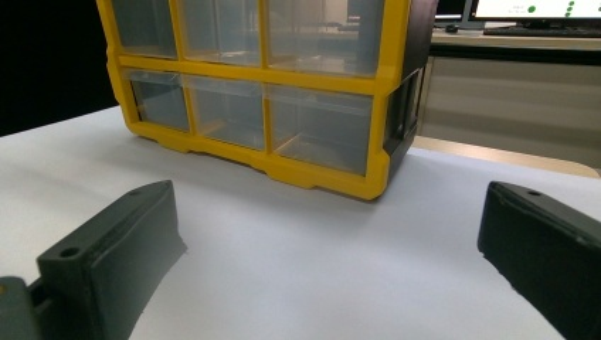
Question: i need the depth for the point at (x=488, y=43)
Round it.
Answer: approximately 45 in

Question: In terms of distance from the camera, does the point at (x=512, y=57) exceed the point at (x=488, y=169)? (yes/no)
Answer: yes

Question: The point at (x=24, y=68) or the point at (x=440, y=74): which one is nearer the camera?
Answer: the point at (x=24, y=68)

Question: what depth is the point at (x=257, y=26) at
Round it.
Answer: approximately 12 in

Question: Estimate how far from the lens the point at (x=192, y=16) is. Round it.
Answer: approximately 13 in

